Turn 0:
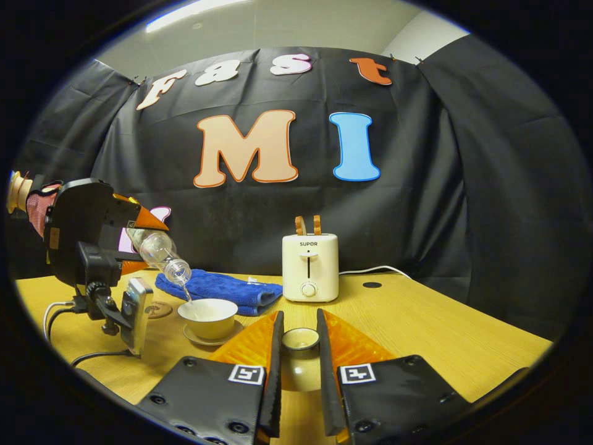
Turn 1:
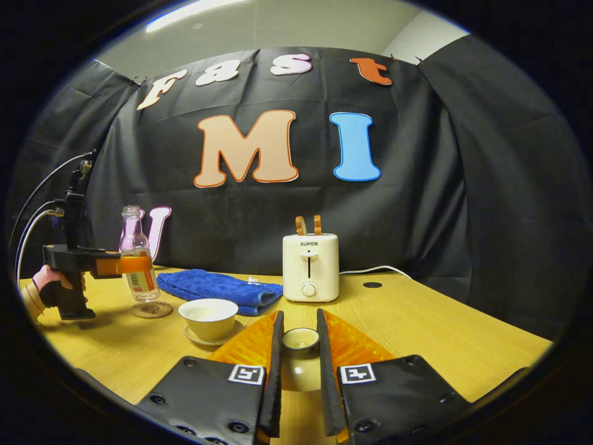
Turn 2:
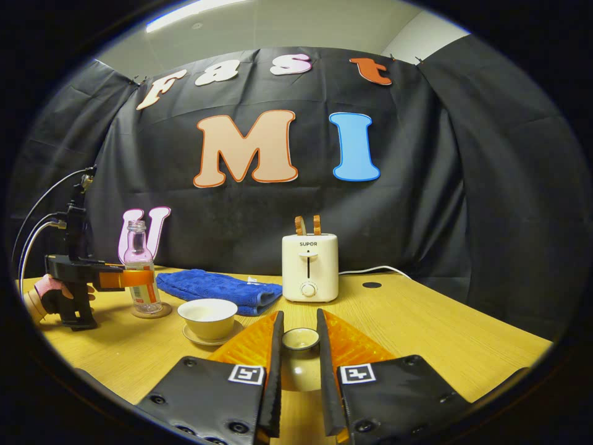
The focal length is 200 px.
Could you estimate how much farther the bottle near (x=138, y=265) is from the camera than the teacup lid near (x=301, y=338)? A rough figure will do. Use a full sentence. How much farther the bottle near (x=138, y=265) is than the teacup lid near (x=301, y=338) from the camera: 6 inches.
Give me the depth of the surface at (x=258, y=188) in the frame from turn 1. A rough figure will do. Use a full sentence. The surface at (x=258, y=188) in the frame from turn 1 lies at roughly 27 inches from the camera.
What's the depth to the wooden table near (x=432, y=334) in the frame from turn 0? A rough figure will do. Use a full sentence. The camera sees the wooden table near (x=432, y=334) in the frame from turn 0 at a depth of 8 inches.
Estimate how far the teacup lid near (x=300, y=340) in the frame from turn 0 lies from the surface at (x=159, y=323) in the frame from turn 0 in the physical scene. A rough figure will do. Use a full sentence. A string stretched from the surface at (x=159, y=323) in the frame from turn 0 to the teacup lid near (x=300, y=340) in the frame from turn 0 would measure 13 inches.
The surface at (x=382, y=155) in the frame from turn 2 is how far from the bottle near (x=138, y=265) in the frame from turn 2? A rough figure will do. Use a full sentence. The straight-line distance between the bottle near (x=138, y=265) in the frame from turn 2 and the surface at (x=382, y=155) in the frame from turn 2 is 31 inches.
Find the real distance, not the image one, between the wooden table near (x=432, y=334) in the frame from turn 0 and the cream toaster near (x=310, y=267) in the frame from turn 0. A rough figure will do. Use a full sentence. The wooden table near (x=432, y=334) in the frame from turn 0 and the cream toaster near (x=310, y=267) in the frame from turn 0 are 11 inches apart.
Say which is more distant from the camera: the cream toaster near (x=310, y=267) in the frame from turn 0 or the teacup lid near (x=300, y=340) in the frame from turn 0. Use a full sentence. Comparing the cream toaster near (x=310, y=267) in the frame from turn 0 with the teacup lid near (x=300, y=340) in the frame from turn 0, the object at greater depth is the cream toaster.
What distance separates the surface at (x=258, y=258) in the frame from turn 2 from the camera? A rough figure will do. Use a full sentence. The range from the camera to the surface at (x=258, y=258) in the frame from turn 2 is 28 inches.
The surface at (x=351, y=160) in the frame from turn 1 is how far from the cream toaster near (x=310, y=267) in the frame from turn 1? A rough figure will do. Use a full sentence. The surface at (x=351, y=160) in the frame from turn 1 lies at a distance from the cream toaster near (x=310, y=267) in the frame from turn 1 of about 18 inches.
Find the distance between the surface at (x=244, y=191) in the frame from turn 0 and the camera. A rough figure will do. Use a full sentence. The scene depth at the surface at (x=244, y=191) in the frame from turn 0 is 27 inches.
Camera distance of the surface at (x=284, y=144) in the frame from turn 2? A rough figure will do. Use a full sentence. The distance from the camera to the surface at (x=284, y=144) in the frame from turn 2 is 26 inches.
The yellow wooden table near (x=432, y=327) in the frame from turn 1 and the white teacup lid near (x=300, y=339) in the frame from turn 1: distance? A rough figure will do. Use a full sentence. Between the yellow wooden table near (x=432, y=327) in the frame from turn 1 and the white teacup lid near (x=300, y=339) in the frame from turn 1, the distance is 10 inches.
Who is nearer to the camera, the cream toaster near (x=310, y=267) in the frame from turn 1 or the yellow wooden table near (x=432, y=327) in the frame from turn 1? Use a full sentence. When the cream toaster near (x=310, y=267) in the frame from turn 1 and the yellow wooden table near (x=432, y=327) in the frame from turn 1 are compared by distance to the camera, the closer is the yellow wooden table.
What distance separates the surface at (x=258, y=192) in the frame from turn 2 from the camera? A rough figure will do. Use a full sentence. The surface at (x=258, y=192) in the frame from turn 2 is at a depth of 27 inches.
